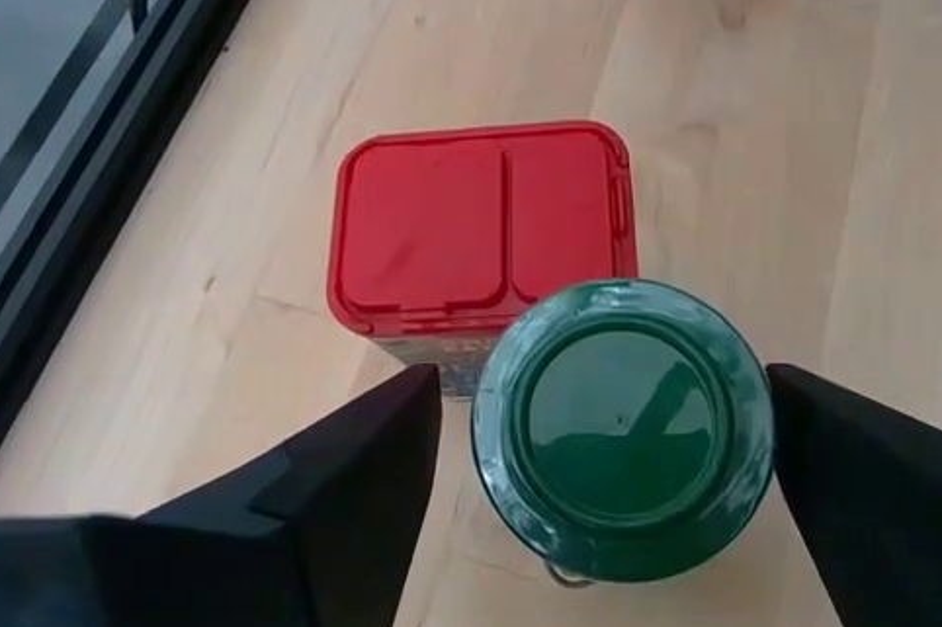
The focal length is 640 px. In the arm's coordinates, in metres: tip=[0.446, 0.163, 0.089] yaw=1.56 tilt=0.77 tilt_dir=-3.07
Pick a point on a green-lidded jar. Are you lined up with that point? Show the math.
Green-lidded jar: at (624, 420)
Where the gripper would land if lowered vertically: (599, 401)
Error right in the picture ≈ 0.004 m
Error up in the picture ≈ -0.007 m
Picture right, in the arm's axes = (cos(yaw), sin(yaw)) = (cos(1.56), sin(1.56)) = (0.011, 1.000)
Picture up, in the arm's axes = (-sin(yaw), cos(yaw)) = (-1.000, 0.011)
Move = error right * picture right + error up * picture up = 0.004 * (0.011, 1.000) + (-0.007) * (-1.000, 0.011) = (0.007, 0.004) m
Target = tip + move = (0.446, 0.163) + (0.007, 0.004) = (0.453, 0.167) m
Distance to move = sqrt(0.007^2 + 0.004^2) = 0.008 m
Lined up (within 0.02 m)? 0.008 < 0.02, so yes
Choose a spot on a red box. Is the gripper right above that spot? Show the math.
Red box: at (481, 209)
Where the gripper would land if lowered vertically: (599, 401)
Error right in the picture ≈ -0.022 m
Error up in the picture ≈ 0.043 m
Picture right, in the arm's axes = (cos(yaw), sin(yaw)) = (cos(1.56), sin(1.56)) = (0.011, 1.000)
Picture up, in the arm's axes = (-sin(yaw), cos(yaw)) = (-1.000, 0.011)
Move = error right * picture right + error up * picture up = -0.022 * (0.011, 1.000) + 0.043 * (-1.000, 0.011) = (-0.043, -0.022) m
Target = tip + move = (0.446, 0.163) + (-0.043, -0.022) = (0.403, 0.141) m
Distance to move = sqrt((-0.043)^2 + (-0.022)^2) = 0.048 m
Lined up (within 0.02 m)? 0.048 >= 0.02, so no
